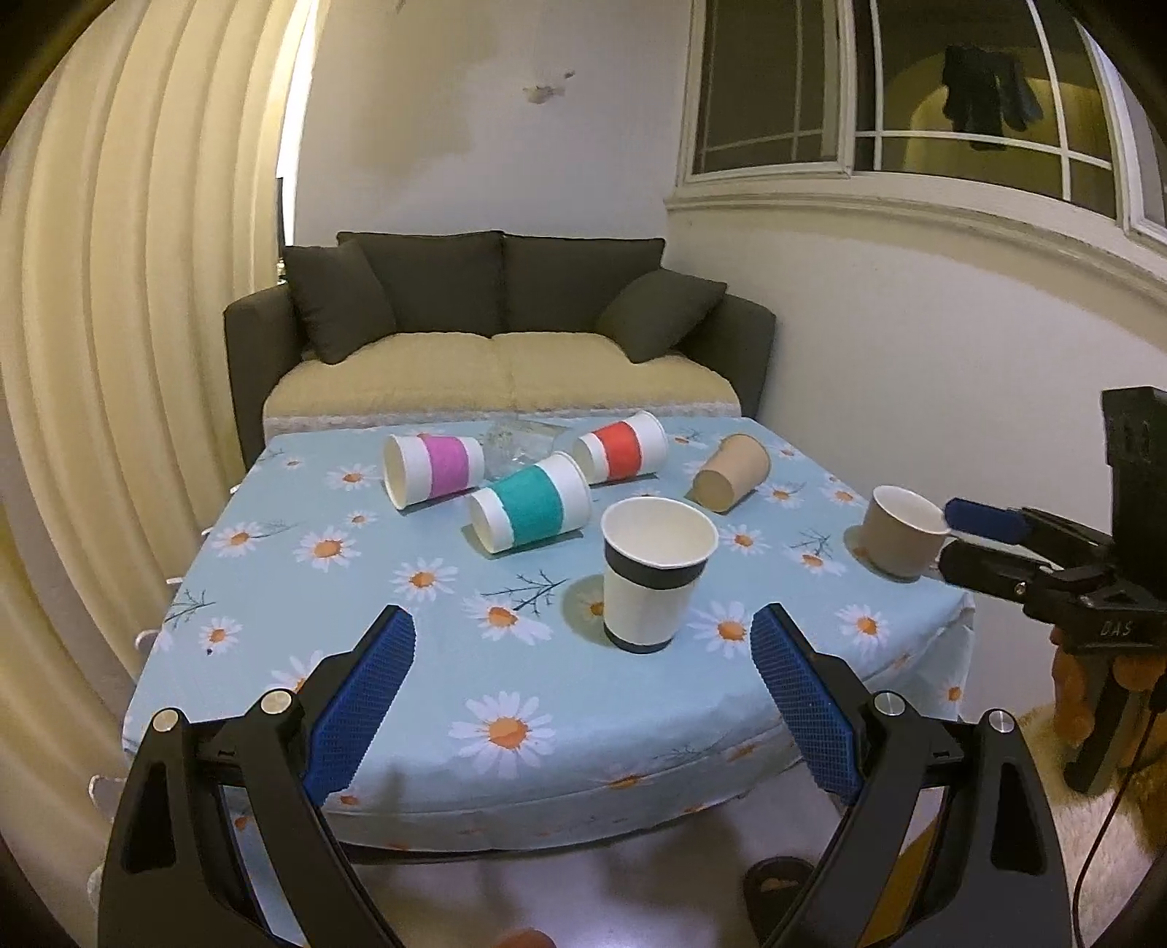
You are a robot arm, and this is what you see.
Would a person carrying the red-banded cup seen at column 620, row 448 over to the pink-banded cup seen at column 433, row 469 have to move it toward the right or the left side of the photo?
left
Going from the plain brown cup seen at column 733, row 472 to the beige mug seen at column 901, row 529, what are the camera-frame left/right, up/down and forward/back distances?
right by 15.0 cm, then down by 5.5 cm, then back by 9.8 cm
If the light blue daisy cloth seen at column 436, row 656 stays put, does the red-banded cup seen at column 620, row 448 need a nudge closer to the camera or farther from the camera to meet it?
closer
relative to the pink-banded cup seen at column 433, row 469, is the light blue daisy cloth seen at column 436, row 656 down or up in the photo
down
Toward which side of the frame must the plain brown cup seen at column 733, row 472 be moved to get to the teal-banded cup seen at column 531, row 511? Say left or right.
left
